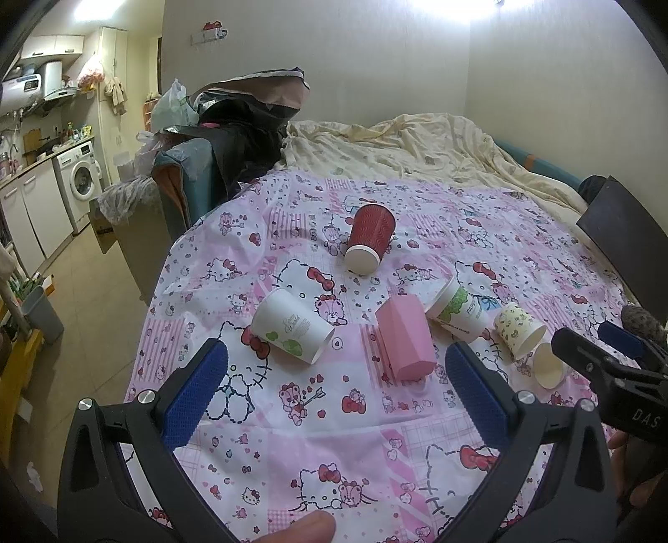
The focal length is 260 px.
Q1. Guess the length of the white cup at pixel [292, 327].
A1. 8.6 cm

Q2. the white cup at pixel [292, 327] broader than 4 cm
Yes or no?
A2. yes

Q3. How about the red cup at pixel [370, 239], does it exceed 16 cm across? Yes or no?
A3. no

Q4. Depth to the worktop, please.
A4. 22.5 cm

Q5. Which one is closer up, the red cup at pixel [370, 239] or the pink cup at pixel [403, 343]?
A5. the pink cup

